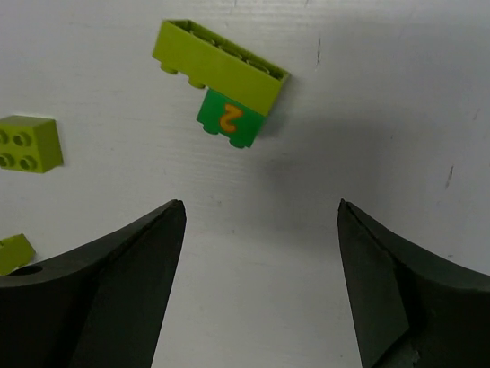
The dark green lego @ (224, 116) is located 5.6 cm from the end effector's fingertips.
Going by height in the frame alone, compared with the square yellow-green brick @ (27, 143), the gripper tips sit lower.
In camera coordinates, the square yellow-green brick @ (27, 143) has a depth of 21.5 cm.
